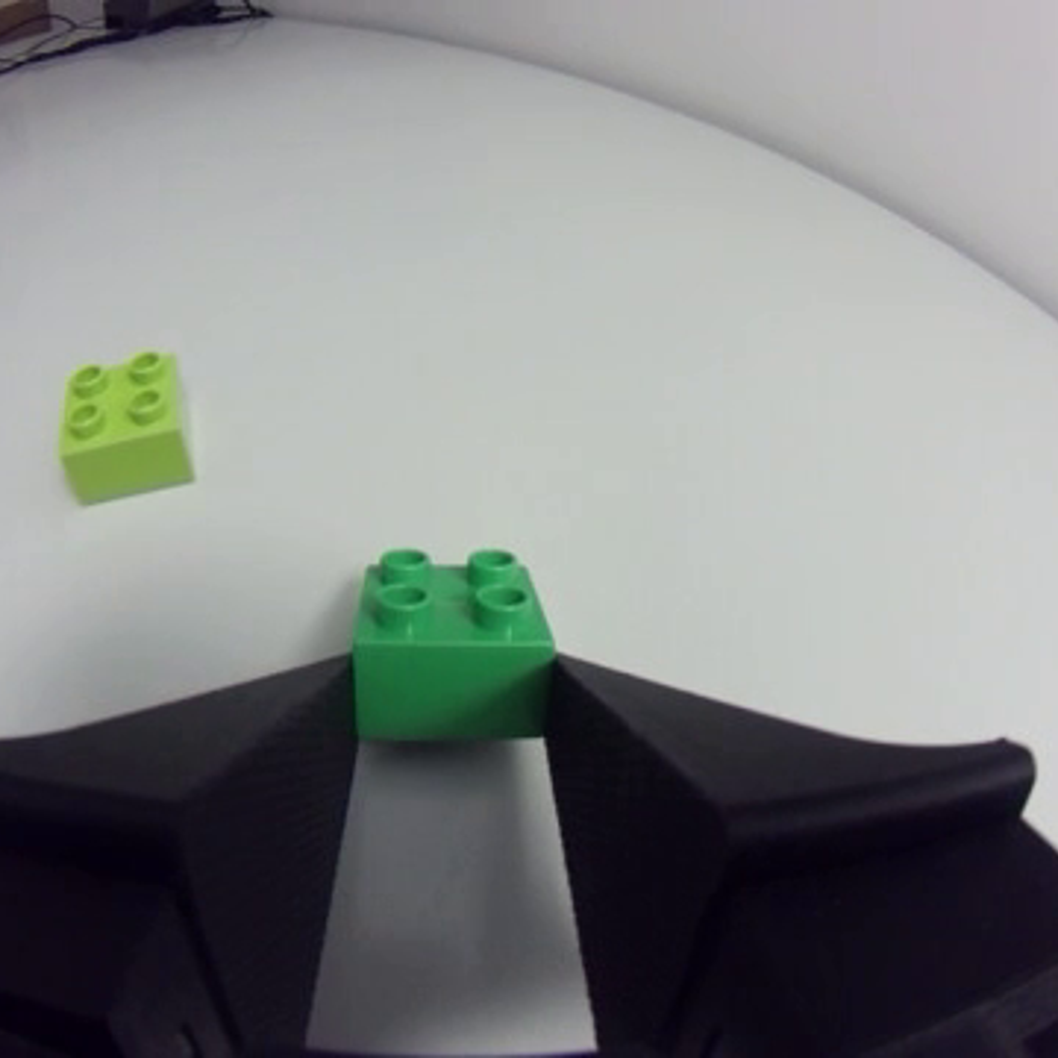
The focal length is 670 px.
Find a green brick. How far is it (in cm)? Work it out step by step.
Location: (456, 639)
Edge pixels: (354, 646), (553, 646)
Size in the image = 553 - 354 = 199 px
Actual size ≈ 3.2 cm
Distance from the camera = focal length * actual size / size in the image = 670 * 3.2 / 199 = 10.8 cm
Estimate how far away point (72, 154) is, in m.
0.33
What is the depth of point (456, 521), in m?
0.16
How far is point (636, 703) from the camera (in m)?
0.08
